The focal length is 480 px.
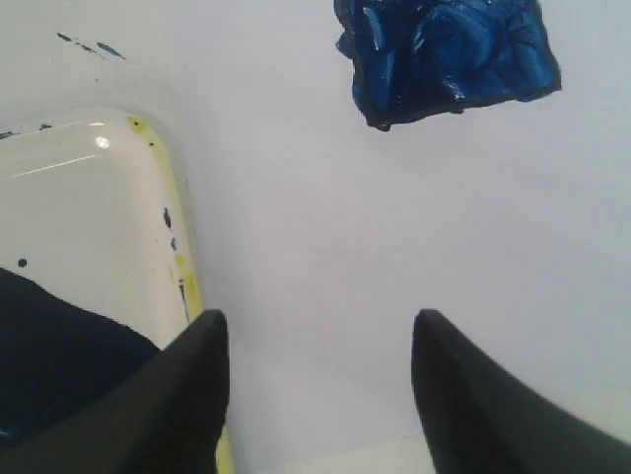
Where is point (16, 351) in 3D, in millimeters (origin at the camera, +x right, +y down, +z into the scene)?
(-111, 51, 183)

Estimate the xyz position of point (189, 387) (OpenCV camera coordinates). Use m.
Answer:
(-0.022, 0.031, 0.088)

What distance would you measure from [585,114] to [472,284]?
0.090 metres

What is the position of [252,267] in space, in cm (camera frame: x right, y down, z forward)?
(-2.5, 2.1, 19.5)

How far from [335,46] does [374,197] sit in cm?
7.4

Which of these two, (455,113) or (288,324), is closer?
(288,324)

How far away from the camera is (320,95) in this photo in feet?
0.707

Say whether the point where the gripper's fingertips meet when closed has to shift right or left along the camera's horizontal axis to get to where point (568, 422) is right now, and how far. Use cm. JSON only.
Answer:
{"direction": "right", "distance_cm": 3.6}

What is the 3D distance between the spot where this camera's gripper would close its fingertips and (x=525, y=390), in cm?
5.1

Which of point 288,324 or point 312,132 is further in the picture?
point 312,132

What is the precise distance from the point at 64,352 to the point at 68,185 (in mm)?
66

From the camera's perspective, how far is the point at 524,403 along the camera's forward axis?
77 mm

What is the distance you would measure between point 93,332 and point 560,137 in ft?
0.666

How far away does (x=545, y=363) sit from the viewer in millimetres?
182

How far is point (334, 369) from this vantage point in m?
0.184

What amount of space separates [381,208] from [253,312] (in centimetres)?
6.6

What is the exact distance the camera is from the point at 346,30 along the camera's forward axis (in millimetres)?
221

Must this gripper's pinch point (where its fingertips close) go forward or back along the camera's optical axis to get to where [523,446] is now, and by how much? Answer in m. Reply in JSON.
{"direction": "back", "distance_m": 0.055}

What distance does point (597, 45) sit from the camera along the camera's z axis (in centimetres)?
21.7

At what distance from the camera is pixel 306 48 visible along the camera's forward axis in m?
0.223

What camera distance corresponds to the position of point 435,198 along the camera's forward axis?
20.0 cm

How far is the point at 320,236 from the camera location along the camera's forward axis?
19.7 centimetres

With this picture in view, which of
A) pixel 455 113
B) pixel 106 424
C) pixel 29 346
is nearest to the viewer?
pixel 106 424

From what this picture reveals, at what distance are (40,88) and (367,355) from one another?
0.183 m

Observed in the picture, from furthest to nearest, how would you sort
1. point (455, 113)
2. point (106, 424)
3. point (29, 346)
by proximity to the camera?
1. point (455, 113)
2. point (29, 346)
3. point (106, 424)

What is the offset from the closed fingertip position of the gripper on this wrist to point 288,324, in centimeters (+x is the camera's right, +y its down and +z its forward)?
(-1.2, 1.1, 6.9)

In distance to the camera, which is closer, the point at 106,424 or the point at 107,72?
the point at 106,424
